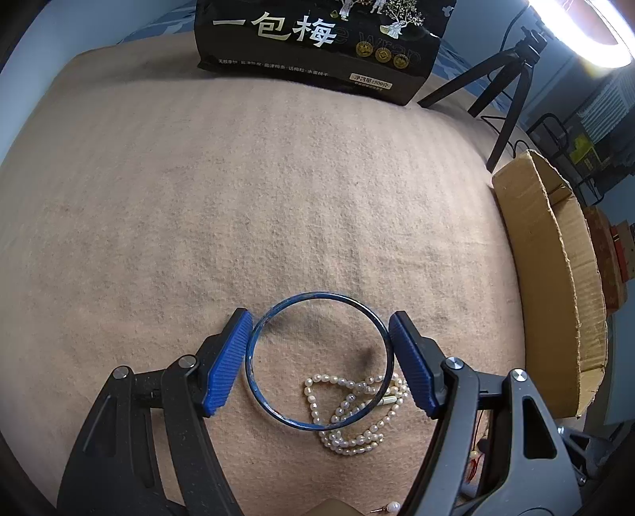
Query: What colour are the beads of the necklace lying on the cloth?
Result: White
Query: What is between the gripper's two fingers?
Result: A blue ring
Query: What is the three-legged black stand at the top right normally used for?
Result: Supporting a light or camera
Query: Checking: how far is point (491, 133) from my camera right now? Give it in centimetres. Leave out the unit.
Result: 28.5
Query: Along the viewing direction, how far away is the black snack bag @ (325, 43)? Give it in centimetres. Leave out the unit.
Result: 16.2
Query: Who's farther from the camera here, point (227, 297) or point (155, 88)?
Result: point (155, 88)
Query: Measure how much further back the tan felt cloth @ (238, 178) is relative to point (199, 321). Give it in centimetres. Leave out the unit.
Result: 3.4
